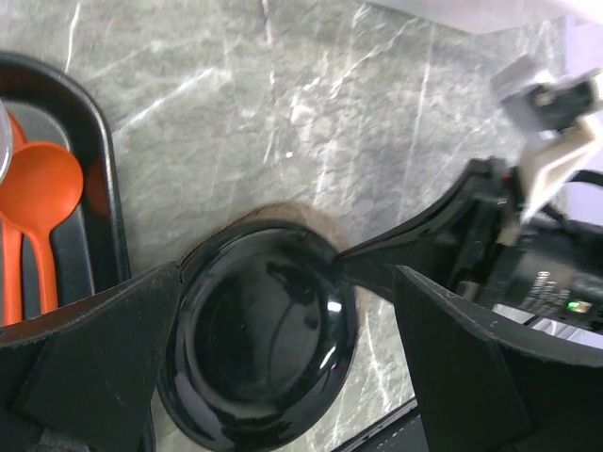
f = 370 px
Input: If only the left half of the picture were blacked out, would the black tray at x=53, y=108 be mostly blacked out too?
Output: yes
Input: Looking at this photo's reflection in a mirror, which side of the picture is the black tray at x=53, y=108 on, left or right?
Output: right
